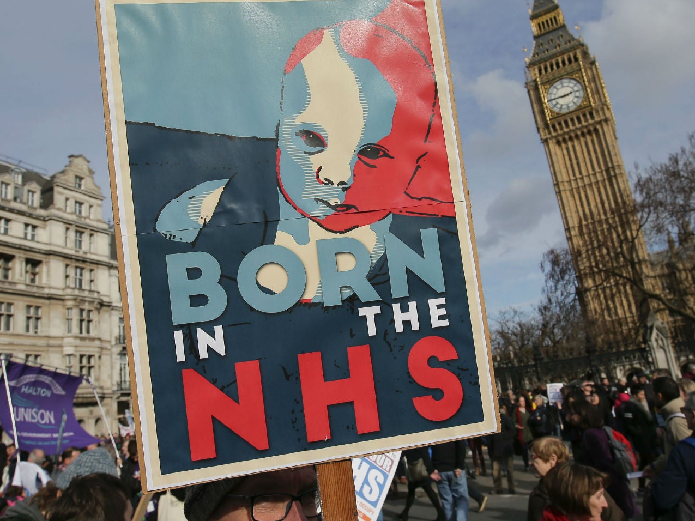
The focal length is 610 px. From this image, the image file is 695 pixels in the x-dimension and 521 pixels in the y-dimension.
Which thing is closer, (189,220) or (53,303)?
(189,220)

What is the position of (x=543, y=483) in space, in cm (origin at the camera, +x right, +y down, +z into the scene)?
(107, 122, 335)

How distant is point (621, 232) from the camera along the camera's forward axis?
990 inches

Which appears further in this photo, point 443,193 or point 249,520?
point 443,193

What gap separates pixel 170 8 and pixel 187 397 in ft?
3.83

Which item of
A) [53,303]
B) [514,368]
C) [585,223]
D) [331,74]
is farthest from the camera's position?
[53,303]

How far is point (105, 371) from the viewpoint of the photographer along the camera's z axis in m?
37.3

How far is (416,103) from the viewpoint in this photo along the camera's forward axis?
200 centimetres

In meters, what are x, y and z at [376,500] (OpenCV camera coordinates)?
(0.21, 1.74, 4.44)

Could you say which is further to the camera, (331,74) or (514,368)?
(514,368)

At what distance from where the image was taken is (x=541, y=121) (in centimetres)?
7043

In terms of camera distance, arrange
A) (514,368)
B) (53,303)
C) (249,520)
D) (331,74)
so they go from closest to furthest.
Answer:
(249,520) < (331,74) < (514,368) < (53,303)

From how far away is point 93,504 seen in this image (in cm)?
248

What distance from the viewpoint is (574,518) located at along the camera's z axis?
2.93 m

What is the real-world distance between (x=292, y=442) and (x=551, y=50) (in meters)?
78.1

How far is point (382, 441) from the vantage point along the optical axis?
1.74 metres

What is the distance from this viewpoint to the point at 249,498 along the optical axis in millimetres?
1655

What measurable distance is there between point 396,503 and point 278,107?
1131cm

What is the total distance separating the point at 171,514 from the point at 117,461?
558cm

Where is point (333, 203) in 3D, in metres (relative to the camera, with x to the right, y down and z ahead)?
(-0.04, -0.17, 1.84)

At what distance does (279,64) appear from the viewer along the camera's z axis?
191 centimetres

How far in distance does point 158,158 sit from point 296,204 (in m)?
0.42

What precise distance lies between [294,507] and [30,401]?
1264 cm
